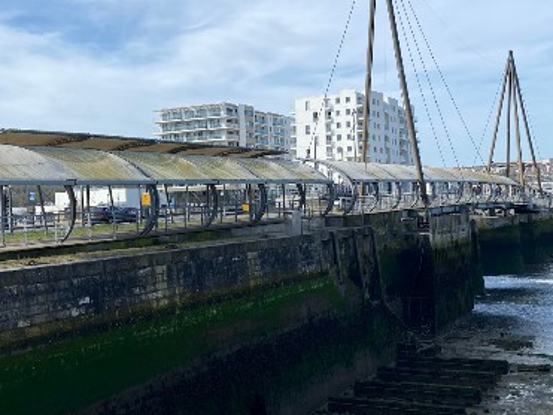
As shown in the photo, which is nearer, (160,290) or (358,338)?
(160,290)

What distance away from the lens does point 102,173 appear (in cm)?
2452

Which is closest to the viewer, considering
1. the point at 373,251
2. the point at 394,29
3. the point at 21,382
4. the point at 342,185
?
the point at 21,382

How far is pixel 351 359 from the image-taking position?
29851mm

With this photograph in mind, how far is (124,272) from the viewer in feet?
65.9

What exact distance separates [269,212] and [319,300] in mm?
13909

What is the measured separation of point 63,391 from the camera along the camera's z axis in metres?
17.5

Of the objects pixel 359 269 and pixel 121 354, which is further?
pixel 359 269

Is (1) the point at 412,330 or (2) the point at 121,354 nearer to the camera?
(2) the point at 121,354

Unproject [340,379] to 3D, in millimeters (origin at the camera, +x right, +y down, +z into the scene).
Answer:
(2498, 6686, 28789)

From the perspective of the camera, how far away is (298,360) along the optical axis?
26.7 meters

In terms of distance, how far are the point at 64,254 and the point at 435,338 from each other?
21.8 metres

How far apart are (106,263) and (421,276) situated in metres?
22.9

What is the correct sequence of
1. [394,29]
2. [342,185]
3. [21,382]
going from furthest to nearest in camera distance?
[342,185], [394,29], [21,382]

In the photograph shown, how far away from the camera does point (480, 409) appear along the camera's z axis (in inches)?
1017

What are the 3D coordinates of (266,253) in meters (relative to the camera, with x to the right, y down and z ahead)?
(-0.37, 1.63, 26.68)

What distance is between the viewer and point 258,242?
86.6ft

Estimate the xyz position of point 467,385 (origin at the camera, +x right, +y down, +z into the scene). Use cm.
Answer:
(729, 681, 2812)

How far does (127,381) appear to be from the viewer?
19407 millimetres

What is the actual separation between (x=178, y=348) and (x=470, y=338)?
2116 cm

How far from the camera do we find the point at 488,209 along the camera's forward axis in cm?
7240

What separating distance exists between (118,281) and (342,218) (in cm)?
1737

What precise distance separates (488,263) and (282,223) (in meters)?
39.3
